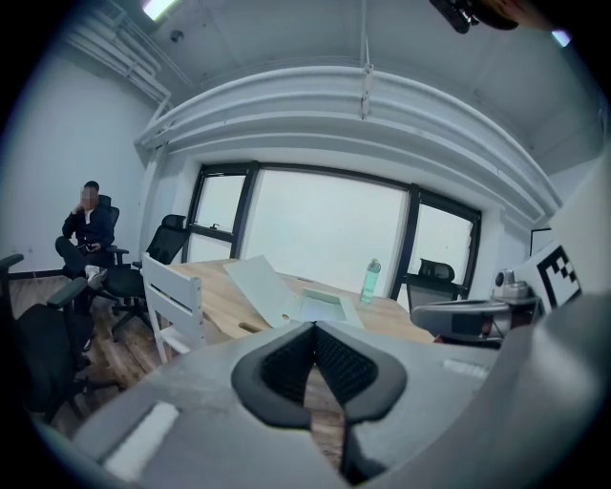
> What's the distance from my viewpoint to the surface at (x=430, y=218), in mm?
1125
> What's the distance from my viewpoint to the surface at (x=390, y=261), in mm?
1246
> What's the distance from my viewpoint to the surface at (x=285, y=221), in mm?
1446
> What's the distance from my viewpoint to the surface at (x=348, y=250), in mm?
1325
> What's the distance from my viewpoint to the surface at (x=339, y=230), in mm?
1342
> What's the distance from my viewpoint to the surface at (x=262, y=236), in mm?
1501
